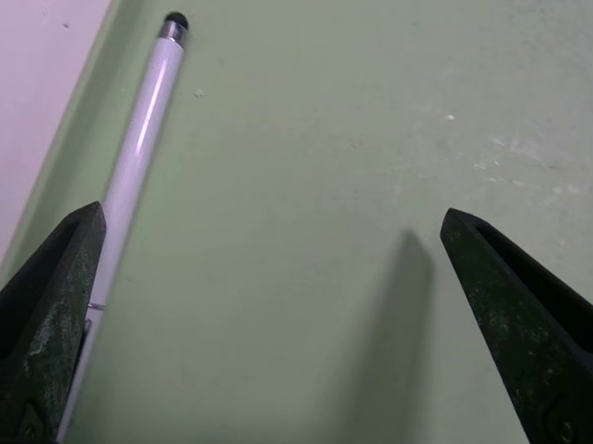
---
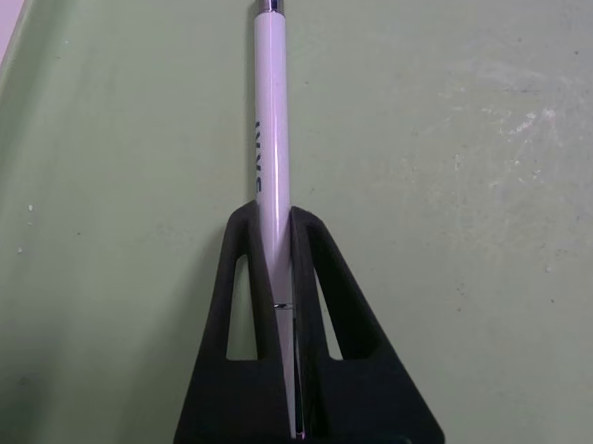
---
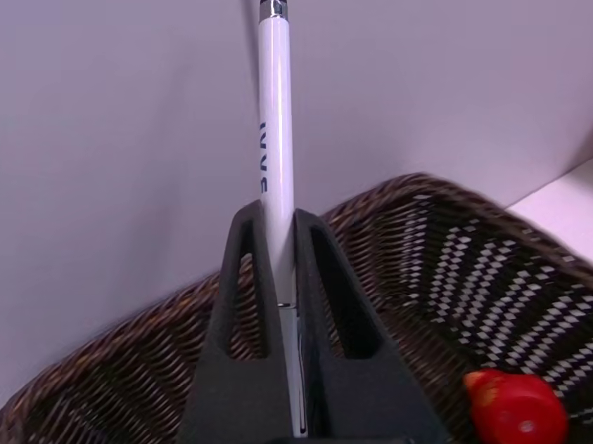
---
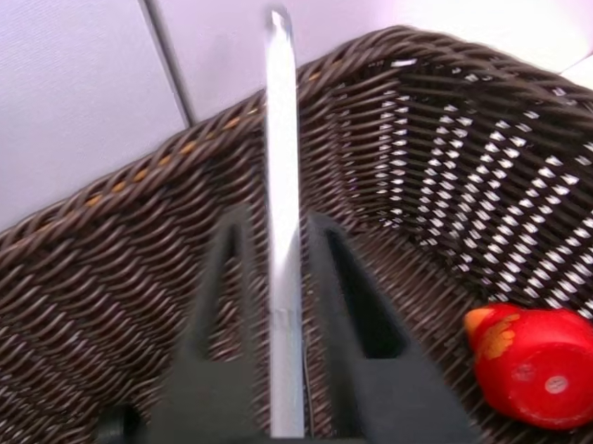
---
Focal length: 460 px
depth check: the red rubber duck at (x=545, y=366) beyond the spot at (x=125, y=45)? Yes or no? yes
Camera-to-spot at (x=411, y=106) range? roughly 21.4 cm
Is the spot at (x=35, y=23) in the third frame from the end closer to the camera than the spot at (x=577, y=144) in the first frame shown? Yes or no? yes
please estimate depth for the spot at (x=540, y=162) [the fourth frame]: roughly 18.4 cm
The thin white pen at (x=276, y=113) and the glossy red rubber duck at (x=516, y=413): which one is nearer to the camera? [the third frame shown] the thin white pen
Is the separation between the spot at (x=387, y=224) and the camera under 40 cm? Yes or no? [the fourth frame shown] yes
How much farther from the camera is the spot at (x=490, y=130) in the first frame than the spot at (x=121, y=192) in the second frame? 2.2 cm
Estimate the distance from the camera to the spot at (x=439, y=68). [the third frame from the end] roughly 13.5 cm
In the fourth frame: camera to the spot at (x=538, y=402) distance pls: roughly 18.1 cm
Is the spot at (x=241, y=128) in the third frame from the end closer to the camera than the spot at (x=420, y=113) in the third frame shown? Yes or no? yes
